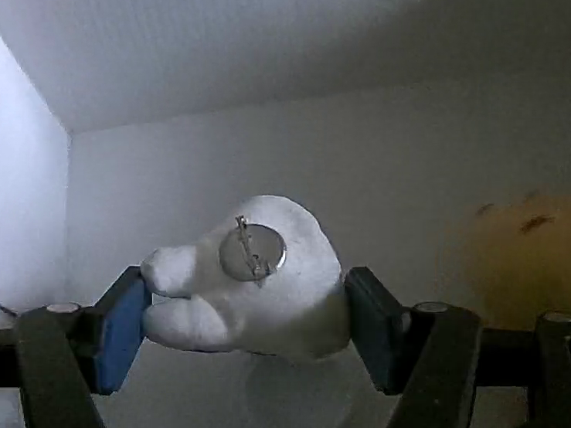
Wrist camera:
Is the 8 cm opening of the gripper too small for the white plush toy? no
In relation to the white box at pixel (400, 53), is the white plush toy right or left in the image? left
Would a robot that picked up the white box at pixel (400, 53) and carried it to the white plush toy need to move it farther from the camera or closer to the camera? closer
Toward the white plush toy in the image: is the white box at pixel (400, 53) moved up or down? down
